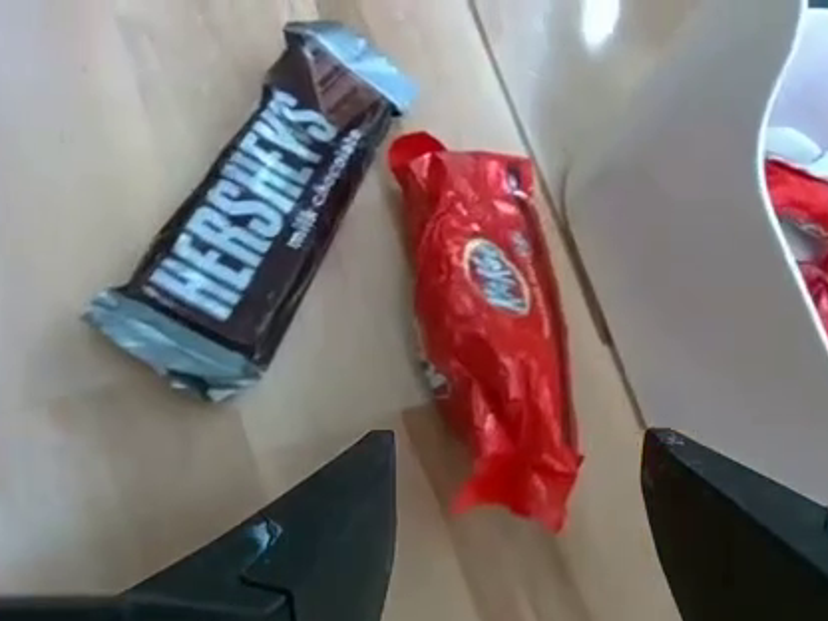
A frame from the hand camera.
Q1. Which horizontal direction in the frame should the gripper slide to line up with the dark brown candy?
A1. Left

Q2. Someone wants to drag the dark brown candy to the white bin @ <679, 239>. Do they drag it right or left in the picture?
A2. Right

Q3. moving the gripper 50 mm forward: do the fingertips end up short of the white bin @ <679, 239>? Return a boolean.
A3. False

